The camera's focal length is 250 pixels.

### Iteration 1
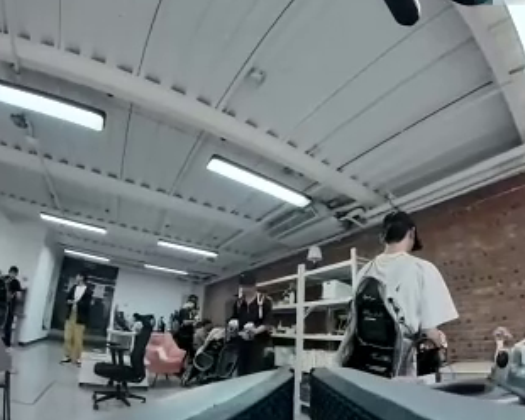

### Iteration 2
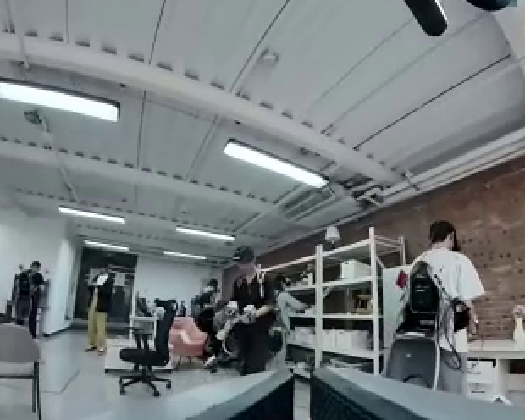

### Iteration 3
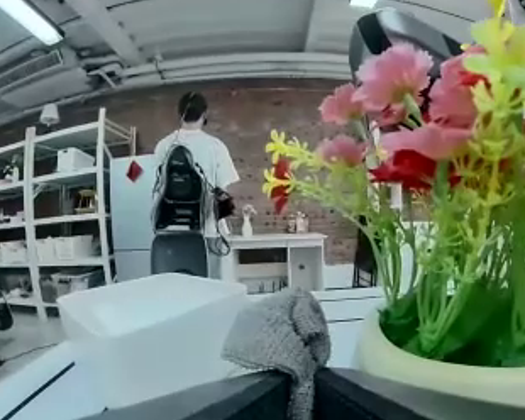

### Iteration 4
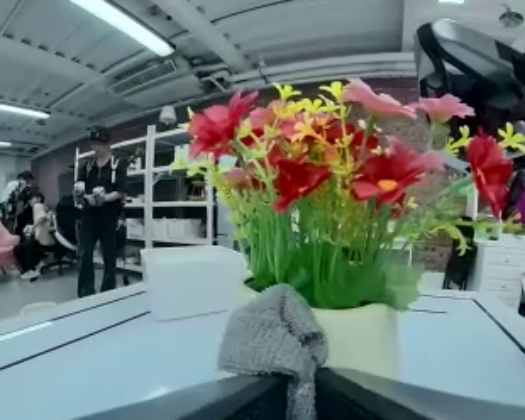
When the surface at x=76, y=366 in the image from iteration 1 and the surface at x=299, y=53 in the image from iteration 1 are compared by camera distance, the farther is the surface at x=76, y=366 in the image from iteration 1.
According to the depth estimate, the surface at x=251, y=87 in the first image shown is 2.14 m from the camera.
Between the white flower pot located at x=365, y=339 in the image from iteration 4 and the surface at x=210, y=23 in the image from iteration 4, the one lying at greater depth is the surface at x=210, y=23 in the image from iteration 4.
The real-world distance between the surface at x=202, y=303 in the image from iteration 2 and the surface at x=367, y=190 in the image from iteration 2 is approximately 3.72 m.
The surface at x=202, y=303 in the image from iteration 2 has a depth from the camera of 4.85 m.
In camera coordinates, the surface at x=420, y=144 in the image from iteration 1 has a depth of 2.40 m.
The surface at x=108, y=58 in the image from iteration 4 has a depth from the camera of 3.06 m.
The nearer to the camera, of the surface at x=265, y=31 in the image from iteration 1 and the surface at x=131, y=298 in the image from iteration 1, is the surface at x=265, y=31 in the image from iteration 1.
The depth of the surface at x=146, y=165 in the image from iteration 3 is 2.32 m.
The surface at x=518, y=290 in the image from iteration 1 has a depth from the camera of 1.60 m.
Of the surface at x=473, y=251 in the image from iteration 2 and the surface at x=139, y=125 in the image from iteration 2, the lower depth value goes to the surface at x=473, y=251 in the image from iteration 2.
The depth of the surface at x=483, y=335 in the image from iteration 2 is 1.80 m.
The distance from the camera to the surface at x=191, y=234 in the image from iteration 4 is 3.03 m.
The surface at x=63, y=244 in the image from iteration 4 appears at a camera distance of 3.52 m.
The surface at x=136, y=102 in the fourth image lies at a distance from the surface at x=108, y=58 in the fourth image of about 0.88 m.
